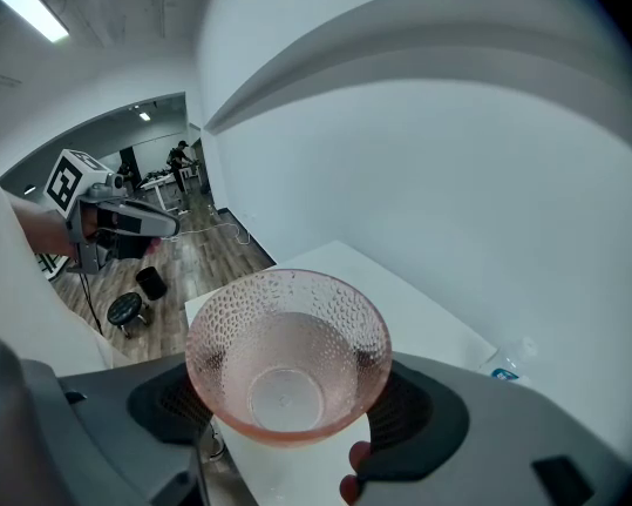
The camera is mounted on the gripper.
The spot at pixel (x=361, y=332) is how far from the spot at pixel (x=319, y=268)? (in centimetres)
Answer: 52.1 cm.
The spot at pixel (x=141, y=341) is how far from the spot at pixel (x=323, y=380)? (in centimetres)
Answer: 177.2 cm.
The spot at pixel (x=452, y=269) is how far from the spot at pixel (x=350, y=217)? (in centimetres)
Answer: 41.2 cm.
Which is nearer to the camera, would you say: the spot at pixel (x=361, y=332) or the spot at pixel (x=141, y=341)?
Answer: The spot at pixel (x=361, y=332).
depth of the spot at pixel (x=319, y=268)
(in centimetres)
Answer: 59.8 cm.
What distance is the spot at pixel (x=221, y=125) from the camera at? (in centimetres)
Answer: 186.7 cm.
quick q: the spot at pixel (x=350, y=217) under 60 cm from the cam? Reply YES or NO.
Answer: NO.
